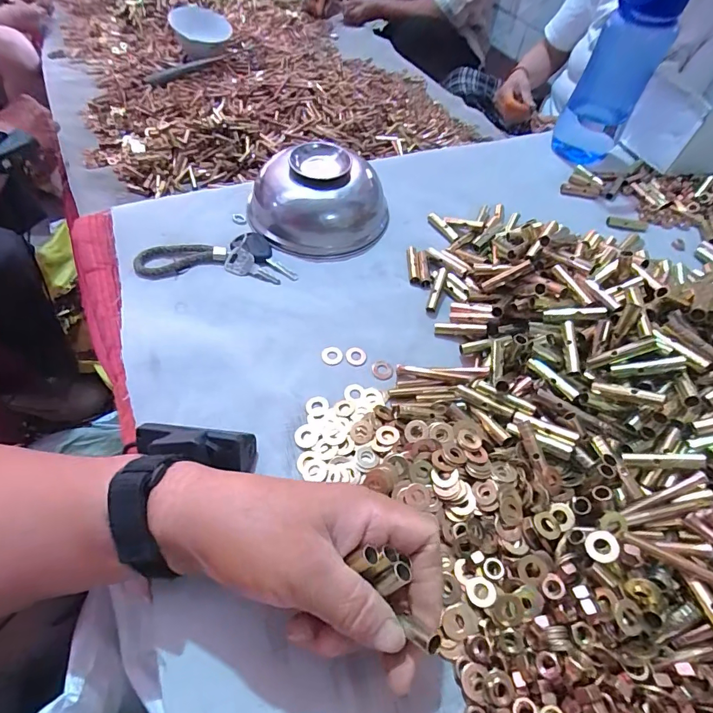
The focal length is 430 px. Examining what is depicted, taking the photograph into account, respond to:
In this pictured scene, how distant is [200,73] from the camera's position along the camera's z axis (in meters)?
0.993

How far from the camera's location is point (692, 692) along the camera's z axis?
210 mm

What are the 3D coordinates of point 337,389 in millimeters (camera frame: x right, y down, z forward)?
(-14, 25, 330)

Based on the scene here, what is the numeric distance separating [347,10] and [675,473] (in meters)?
1.783

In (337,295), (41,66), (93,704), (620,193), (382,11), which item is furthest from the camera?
(382,11)

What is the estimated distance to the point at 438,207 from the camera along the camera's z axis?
1.562ft

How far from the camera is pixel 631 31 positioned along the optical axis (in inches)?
18.47

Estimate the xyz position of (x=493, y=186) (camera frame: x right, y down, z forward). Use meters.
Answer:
(0.164, -0.203, 0.517)

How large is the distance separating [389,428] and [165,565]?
0.515 feet

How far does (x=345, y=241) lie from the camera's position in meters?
0.422

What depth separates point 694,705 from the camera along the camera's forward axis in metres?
0.210

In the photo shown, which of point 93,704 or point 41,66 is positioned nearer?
point 93,704

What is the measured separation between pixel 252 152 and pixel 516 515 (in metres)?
0.755

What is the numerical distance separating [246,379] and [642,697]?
28.8 cm

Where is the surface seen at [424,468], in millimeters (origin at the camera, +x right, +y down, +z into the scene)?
(45, 74, 283)

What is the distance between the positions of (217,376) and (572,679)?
0.277 meters

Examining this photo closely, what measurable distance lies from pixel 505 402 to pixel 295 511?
0.609ft

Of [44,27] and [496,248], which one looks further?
[44,27]

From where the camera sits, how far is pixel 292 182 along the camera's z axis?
412 millimetres

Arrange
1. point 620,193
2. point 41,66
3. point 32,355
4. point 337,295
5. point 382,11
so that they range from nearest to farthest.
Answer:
1. point 337,295
2. point 620,193
3. point 32,355
4. point 41,66
5. point 382,11

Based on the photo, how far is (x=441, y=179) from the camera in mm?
498

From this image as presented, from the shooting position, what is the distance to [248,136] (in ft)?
2.583

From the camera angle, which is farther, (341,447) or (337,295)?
(337,295)
